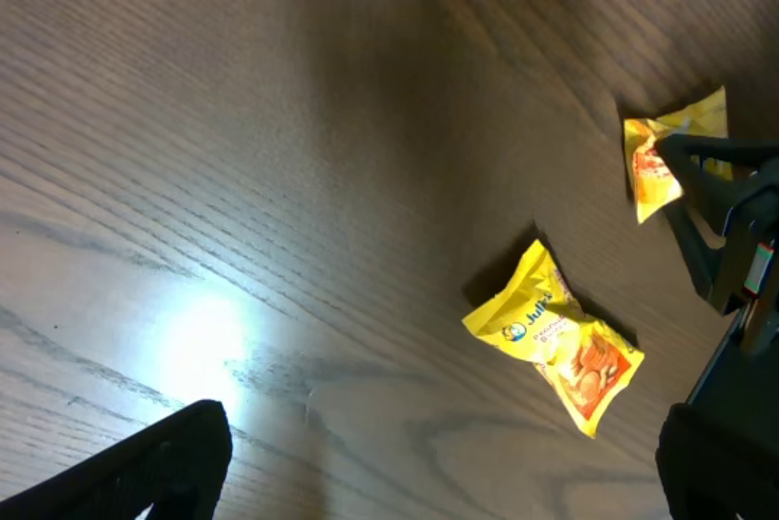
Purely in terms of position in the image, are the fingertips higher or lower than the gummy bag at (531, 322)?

lower

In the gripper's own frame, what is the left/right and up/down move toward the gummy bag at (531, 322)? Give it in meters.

0.052 metres to the right / 0.077 metres down

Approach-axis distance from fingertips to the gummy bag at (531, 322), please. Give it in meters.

around 0.154 metres

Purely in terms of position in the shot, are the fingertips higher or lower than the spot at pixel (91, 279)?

lower

